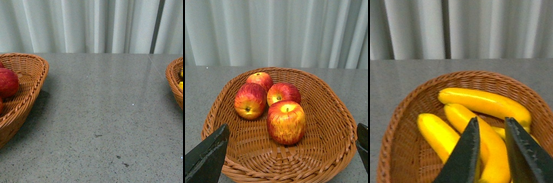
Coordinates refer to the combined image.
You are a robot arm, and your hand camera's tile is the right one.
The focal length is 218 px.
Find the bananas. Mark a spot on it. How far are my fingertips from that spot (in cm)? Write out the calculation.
Where the fingertips would meet: pixel (483, 122), depth: about 10.0 cm
Bananas: pixel (482, 104), depth: about 40.1 cm
Ahead = object depth - fingertip depth = 40.1 - 10.0 = 30.1 cm
Right of the fingertips: about 2.2 cm
Down from the fingertips: about 3.4 cm
Total distance = sqrt(ahead^2 + right^2 + down^2) = sqrt(30.1^2 + 2.2^2 + 3.4^2) = 30.4 cm
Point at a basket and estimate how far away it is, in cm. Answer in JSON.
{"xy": [401, 126], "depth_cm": 34.1}
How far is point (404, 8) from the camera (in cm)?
60.1
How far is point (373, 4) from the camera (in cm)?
59.0
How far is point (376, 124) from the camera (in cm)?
41.6
